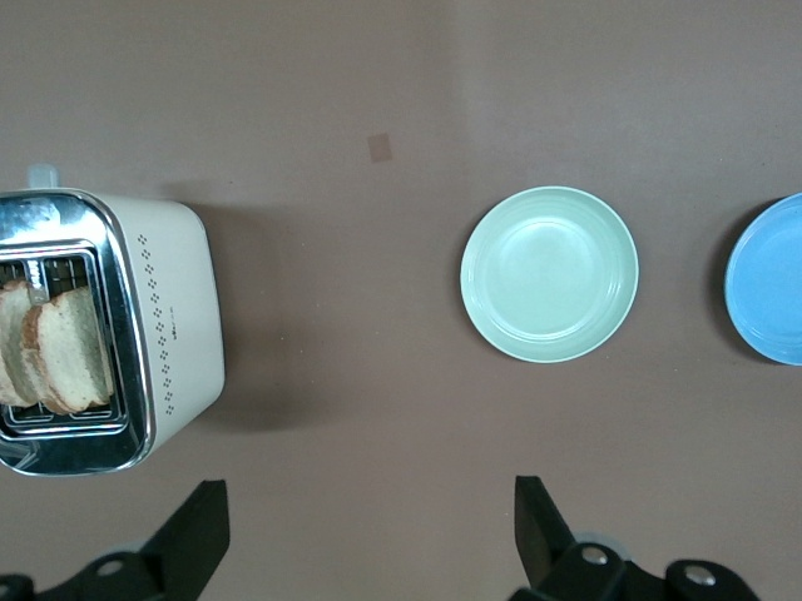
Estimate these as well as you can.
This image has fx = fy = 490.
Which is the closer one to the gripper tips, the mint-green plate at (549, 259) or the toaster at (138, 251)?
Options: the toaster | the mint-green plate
the toaster
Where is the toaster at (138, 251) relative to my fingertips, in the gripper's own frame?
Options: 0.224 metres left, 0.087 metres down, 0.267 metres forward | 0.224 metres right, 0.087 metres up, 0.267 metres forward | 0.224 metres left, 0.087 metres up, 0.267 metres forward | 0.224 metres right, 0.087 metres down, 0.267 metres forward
0.224 metres left, 0.087 metres up, 0.267 metres forward
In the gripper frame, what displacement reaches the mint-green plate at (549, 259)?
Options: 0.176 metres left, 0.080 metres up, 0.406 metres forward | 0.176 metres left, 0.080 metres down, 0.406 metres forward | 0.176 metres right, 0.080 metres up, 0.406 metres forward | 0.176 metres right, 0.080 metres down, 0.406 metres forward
0.176 metres right, 0.080 metres up, 0.406 metres forward
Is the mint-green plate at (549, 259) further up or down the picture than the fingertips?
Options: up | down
up
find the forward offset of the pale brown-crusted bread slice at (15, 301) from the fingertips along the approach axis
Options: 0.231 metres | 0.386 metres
0.231 metres
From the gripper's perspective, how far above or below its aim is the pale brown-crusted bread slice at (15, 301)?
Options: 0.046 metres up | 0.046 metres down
0.046 metres up
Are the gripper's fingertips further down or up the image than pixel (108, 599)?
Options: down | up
up
